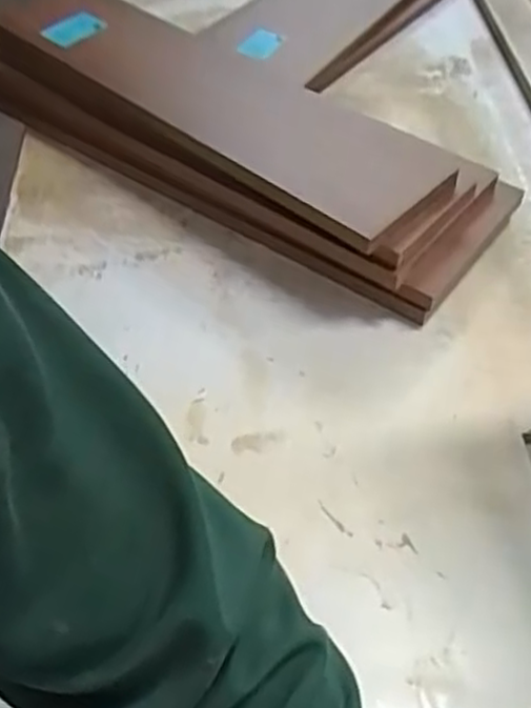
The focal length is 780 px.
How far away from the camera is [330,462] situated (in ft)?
1.91

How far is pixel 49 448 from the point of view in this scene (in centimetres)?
26.1

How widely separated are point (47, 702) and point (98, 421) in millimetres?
110

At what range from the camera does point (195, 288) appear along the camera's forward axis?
709 mm

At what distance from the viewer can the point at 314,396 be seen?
2.045 feet

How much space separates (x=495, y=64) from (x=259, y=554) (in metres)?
0.88

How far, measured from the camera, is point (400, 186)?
2.349 ft

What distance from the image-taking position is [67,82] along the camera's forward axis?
80.4 cm

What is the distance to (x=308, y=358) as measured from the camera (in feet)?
2.11

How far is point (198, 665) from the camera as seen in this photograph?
11.29 inches

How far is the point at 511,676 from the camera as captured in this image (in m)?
0.48

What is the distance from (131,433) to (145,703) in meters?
0.10

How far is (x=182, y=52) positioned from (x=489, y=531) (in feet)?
1.85

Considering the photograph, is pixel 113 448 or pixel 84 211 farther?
pixel 84 211

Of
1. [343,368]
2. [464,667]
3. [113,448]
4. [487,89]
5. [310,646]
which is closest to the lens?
[113,448]

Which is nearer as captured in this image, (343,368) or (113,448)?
(113,448)

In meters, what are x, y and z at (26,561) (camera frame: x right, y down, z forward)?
(-0.076, 0.066, 0.252)

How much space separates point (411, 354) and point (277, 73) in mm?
396

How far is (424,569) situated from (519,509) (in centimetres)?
8.7

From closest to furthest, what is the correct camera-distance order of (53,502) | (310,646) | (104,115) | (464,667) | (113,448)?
(53,502)
(113,448)
(310,646)
(464,667)
(104,115)

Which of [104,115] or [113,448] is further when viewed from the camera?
[104,115]

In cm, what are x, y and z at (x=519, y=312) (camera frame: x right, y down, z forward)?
(22.5, -3.6, 68.0)

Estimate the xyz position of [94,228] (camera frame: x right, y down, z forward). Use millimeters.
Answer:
(-171, -125, 778)
